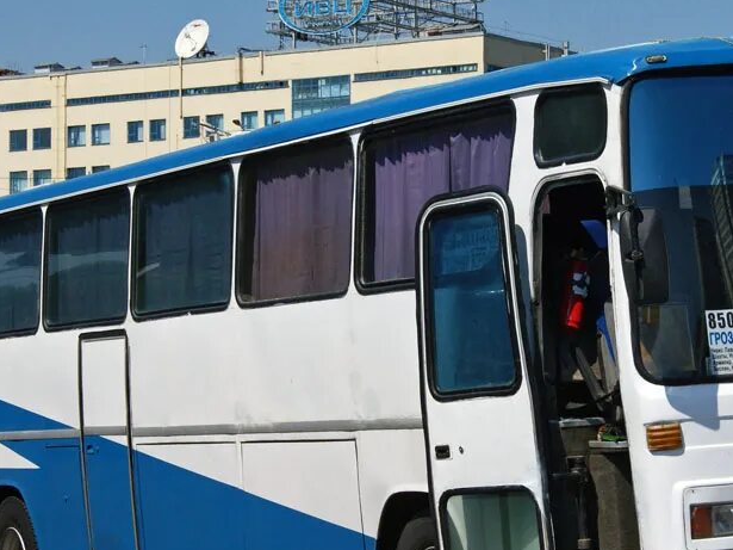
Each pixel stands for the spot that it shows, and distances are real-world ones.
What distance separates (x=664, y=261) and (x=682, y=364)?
52 centimetres

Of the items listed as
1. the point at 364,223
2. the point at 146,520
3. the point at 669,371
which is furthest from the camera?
the point at 146,520

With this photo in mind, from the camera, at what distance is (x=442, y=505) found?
10.7m

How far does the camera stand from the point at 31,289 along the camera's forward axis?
1600cm

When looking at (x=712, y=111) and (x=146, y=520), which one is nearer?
(x=712, y=111)

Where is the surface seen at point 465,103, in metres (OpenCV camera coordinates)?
(0.52, -0.91, 10.81)

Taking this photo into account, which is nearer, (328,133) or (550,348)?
(550,348)

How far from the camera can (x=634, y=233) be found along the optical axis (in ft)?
30.6

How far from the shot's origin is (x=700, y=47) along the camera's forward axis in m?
9.82

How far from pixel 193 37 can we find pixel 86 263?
6605 cm

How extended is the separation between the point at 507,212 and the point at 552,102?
24.4 inches

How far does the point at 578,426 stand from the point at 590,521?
0.48m

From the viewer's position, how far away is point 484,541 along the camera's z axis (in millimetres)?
10411

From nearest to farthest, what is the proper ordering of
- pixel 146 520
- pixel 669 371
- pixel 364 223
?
pixel 669 371
pixel 364 223
pixel 146 520

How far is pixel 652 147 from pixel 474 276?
4.51 ft

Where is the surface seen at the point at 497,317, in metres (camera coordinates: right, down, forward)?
(0.67, 0.22, 10.39)

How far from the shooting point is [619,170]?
31.5 ft

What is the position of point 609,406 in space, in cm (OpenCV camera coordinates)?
(120, 65, 1002)

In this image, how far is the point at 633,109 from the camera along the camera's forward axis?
9642 mm

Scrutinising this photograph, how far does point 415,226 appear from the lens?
11.1 meters

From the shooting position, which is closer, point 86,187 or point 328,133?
point 328,133

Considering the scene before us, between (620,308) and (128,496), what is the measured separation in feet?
19.4

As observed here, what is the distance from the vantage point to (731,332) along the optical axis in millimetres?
9475
